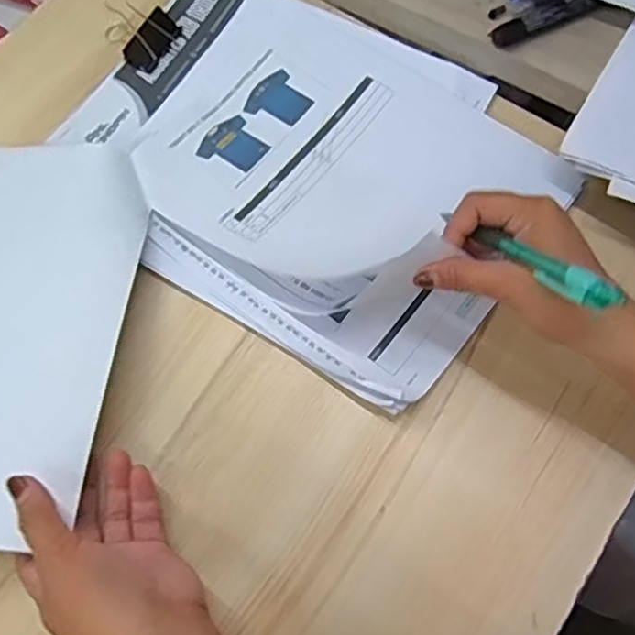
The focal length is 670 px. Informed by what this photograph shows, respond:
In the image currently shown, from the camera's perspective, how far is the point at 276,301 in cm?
47.0

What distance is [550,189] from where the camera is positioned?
0.488 m

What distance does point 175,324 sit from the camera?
48.0cm

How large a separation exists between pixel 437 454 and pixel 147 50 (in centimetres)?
39.0

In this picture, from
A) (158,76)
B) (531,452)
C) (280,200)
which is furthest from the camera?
(158,76)

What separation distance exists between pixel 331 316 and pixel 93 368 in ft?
0.531

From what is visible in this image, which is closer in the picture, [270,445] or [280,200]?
[270,445]

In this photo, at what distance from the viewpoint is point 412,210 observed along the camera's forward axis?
493mm

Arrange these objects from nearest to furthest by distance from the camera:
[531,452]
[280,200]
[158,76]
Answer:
1. [531,452]
2. [280,200]
3. [158,76]

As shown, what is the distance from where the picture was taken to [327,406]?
0.451 metres

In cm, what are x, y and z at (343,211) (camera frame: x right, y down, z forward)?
(2.0, -7.7, 49.0)

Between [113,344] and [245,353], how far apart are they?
0.089 meters

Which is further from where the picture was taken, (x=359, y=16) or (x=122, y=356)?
(x=359, y=16)

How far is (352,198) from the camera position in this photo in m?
0.494

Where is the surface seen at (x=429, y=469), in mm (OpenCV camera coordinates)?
(74, 100, 433)

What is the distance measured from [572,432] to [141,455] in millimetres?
283

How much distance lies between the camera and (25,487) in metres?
0.378

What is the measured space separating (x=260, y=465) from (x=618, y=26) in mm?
414

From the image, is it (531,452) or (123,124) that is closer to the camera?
(531,452)

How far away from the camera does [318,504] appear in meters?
0.432

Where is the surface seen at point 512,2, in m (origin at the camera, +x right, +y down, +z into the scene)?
(0.154, -0.245, 0.512)

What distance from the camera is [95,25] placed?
568mm

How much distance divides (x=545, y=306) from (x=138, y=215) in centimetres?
29.1
